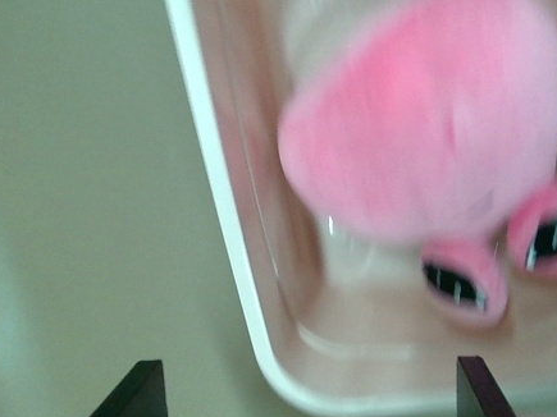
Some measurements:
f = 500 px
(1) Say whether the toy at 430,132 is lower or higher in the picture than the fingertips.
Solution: In the picture, the toy at 430,132 appears higher than the fingertips.
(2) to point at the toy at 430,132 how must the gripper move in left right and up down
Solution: Just 61 millimeters to the right and 76 millimeters up.
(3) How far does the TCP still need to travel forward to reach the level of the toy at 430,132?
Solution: About 123 millimeters.
